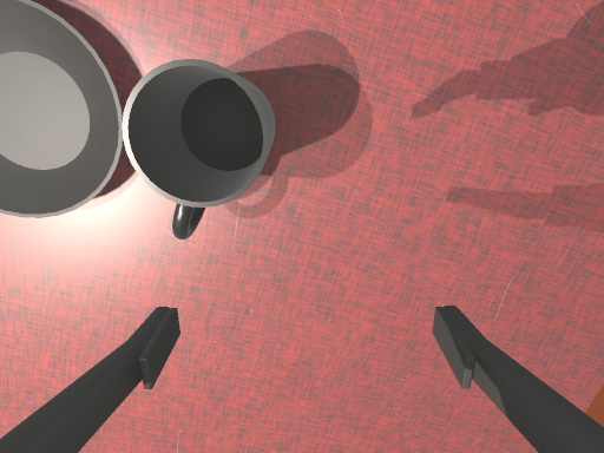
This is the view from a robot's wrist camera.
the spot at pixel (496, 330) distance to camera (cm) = 36.0
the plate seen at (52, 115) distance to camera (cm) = 28.2
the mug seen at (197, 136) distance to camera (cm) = 29.0
